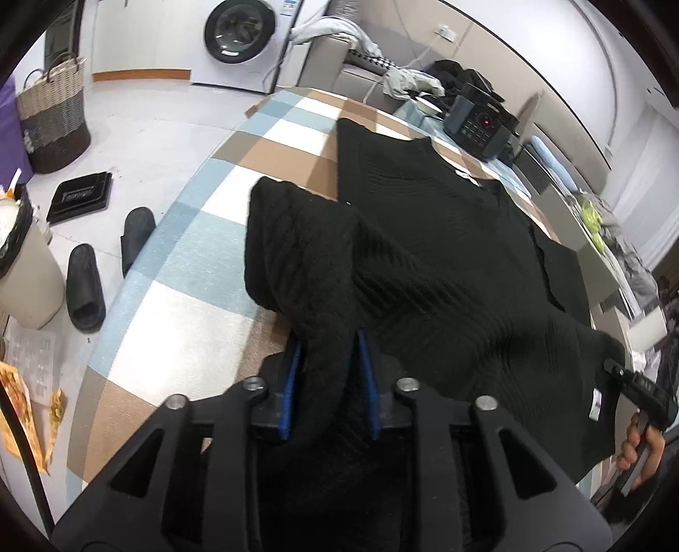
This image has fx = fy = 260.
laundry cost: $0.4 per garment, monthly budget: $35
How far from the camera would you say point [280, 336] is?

Approximately 14.1 centimetres

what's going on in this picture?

a gripper is holding part of a black knit garment spread out on a table, with another hand-held gripper at the right side and a home interior around it.

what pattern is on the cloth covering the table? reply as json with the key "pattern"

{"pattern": "checked"}

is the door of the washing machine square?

no, it's round

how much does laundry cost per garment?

$0.4 per garment

